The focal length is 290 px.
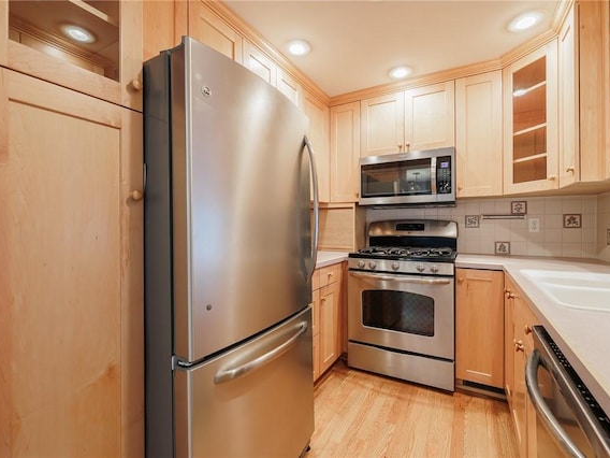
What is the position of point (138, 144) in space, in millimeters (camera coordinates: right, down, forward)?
(-585, -296, 1021)

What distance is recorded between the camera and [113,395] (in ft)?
3.14

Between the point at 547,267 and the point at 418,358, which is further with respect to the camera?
the point at 418,358

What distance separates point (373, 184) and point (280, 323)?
1659mm

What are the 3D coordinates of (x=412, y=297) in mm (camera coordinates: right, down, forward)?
(799, 503, 2077)

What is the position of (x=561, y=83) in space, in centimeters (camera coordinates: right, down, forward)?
(151, -86, 164)

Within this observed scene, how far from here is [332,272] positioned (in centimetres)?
218

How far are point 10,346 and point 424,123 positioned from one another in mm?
2645

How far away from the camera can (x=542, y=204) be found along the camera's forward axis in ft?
7.17

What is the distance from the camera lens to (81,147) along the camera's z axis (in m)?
0.88

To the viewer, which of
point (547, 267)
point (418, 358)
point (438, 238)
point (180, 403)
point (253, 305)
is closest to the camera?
point (180, 403)

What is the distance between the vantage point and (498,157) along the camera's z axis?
6.90 feet

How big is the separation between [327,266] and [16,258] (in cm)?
162

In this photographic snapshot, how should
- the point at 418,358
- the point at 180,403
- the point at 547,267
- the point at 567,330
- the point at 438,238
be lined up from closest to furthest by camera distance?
the point at 567,330 → the point at 180,403 → the point at 547,267 → the point at 418,358 → the point at 438,238

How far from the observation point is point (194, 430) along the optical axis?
0.91 meters

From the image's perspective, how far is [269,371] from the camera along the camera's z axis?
118 cm

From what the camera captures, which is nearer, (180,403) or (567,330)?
(567,330)

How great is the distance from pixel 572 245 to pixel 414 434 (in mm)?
1803

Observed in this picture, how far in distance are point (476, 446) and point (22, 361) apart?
77.7 inches

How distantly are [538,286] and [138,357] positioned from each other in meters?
1.57

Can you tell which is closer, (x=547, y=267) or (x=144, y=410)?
(x=144, y=410)

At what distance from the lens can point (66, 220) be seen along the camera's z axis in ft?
2.78

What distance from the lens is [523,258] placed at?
83.2 inches
